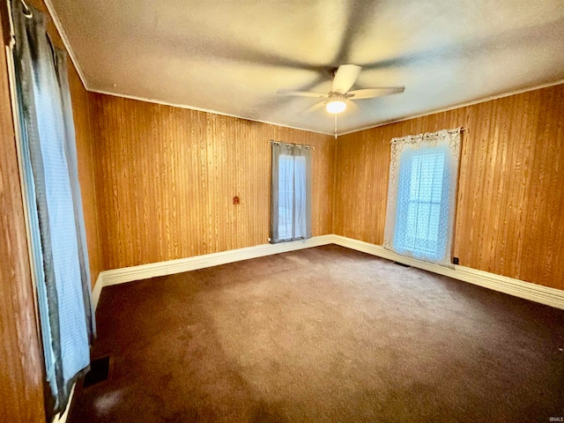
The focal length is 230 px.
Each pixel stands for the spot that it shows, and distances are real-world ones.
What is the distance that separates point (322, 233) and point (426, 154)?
2469 mm

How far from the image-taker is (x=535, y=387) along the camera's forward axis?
144 cm

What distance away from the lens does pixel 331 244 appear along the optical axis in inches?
197

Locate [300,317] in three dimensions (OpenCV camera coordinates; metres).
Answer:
(0.18, 1.05, 2.22)

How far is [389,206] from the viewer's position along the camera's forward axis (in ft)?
12.9

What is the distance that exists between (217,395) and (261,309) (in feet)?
3.25

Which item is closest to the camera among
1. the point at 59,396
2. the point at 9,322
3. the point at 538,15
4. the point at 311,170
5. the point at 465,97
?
the point at 9,322

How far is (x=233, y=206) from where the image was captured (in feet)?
12.6

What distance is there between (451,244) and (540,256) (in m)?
0.84

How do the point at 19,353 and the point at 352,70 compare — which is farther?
the point at 352,70

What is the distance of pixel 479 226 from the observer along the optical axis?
2.99 m

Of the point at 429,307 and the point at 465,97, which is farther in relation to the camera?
the point at 465,97

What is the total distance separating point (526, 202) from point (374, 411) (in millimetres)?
2968

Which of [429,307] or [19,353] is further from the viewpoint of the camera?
[429,307]

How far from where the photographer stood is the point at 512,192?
8.96 ft

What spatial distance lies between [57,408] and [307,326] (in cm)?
165

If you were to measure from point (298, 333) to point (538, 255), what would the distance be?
2.91 m

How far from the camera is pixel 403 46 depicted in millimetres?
1805

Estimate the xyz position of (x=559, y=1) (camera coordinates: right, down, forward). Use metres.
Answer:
(1.65, -1.25, 1.34)

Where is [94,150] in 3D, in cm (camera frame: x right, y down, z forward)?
(-228, -74, 274)

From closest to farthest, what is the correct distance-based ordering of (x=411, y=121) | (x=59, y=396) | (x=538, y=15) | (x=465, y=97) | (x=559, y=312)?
1. (x=59, y=396)
2. (x=538, y=15)
3. (x=559, y=312)
4. (x=465, y=97)
5. (x=411, y=121)

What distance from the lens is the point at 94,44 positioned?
71.5 inches

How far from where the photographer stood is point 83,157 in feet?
7.29
